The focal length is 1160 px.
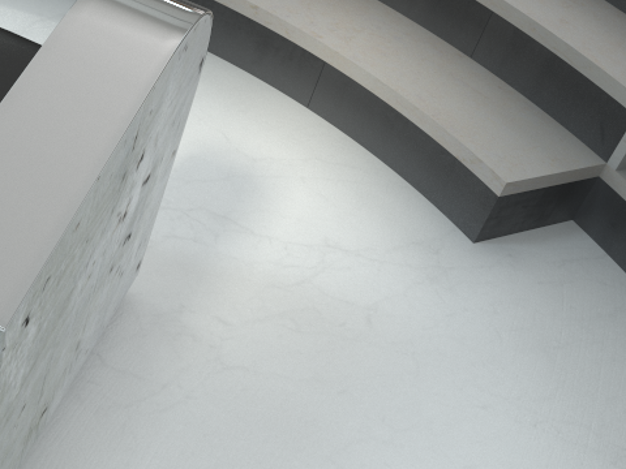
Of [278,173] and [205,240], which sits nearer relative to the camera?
[205,240]

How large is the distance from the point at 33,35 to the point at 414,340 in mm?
1145

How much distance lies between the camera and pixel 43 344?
145 cm

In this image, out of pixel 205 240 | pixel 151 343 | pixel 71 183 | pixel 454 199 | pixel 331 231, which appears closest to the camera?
pixel 71 183

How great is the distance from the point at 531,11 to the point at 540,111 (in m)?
0.24

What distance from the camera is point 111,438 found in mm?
1822

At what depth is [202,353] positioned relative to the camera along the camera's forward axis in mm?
2037

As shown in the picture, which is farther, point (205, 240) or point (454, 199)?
point (454, 199)

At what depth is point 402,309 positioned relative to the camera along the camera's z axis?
2.32 meters

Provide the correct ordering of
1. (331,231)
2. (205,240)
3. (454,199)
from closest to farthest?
(205,240), (331,231), (454,199)

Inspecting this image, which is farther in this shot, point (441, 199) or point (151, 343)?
point (441, 199)

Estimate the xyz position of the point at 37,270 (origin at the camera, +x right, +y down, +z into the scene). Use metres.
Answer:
(-0.30, 0.04, 1.25)

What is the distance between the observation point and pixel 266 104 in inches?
108

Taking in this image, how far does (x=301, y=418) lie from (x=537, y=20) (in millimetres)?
1255

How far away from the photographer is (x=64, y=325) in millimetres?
1539

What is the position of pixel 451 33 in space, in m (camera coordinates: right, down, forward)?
(0.34, -0.50, 2.91)

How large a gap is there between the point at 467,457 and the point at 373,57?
1.06 meters

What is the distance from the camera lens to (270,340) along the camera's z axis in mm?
2123

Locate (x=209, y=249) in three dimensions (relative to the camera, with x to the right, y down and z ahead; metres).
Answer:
(-0.20, 0.03, 2.27)

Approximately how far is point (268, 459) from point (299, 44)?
1176 mm

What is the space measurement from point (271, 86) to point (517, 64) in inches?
23.4

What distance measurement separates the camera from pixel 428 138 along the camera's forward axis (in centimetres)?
262

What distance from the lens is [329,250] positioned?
2.39 meters
